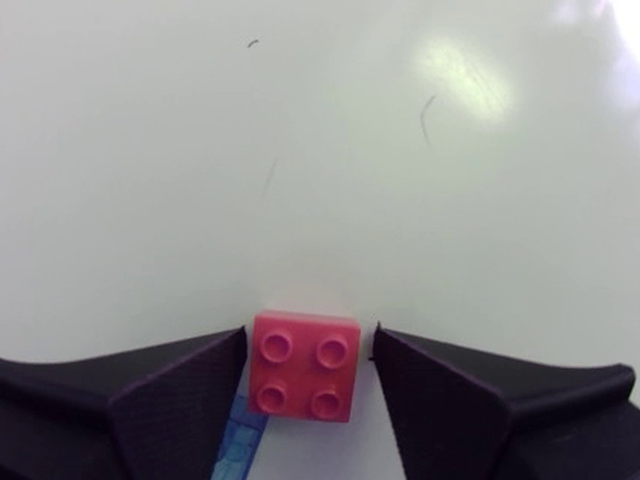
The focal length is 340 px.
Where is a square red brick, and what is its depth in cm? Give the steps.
Pixel: (304, 344)
Edges: (251, 361), (355, 371)
Size in pixels = √((355 − 251)² + (371 − 361)²) = 104 px
Physical size ≈ 3.2 cm
Distance = focal length × physical size ÷ size in pixels = 340 × 3.2 ÷ 104 = 10.5 cm
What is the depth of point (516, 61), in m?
0.12
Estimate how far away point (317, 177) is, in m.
0.12
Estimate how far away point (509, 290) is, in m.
0.12
